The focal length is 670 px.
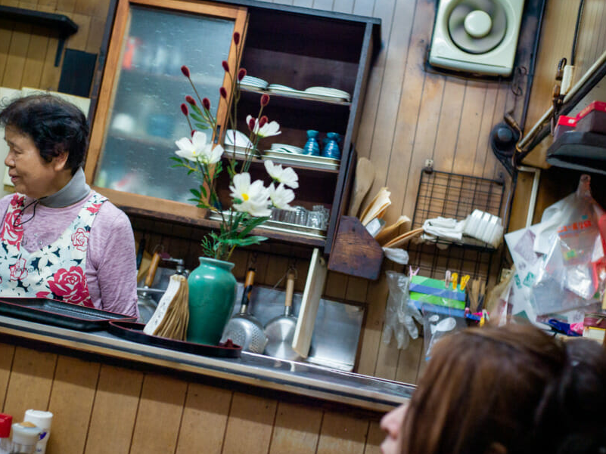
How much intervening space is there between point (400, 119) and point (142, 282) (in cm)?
147

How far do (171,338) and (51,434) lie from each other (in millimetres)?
309

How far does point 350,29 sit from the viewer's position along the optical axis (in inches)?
124

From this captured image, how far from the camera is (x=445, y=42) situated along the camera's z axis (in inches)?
128

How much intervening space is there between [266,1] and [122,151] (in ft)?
3.50

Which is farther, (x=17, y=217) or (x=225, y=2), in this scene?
(x=225, y=2)

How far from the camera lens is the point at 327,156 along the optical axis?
3.02m

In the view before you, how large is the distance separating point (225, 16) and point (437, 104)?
3.60ft

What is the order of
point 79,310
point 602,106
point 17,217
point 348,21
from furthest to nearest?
point 348,21 → point 17,217 → point 79,310 → point 602,106

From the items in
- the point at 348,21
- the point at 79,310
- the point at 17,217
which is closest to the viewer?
the point at 79,310

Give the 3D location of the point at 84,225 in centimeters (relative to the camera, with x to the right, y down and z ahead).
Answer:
(-65, 0, 196)

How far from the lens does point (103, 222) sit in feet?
6.49

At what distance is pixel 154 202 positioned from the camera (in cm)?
298

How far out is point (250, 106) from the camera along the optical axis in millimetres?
3330

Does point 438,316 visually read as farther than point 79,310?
Yes

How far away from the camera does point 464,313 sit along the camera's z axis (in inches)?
117

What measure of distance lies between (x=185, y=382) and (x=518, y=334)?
762 millimetres

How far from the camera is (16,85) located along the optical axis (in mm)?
3482

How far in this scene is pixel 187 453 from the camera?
4.27 feet

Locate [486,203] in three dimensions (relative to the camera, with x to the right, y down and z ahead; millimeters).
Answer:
(865, -109, 3193)

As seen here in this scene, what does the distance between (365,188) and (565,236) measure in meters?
1.08

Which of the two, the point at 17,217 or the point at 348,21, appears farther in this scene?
the point at 348,21

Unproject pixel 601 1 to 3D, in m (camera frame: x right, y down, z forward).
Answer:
(0.95, -0.72, 2.20)
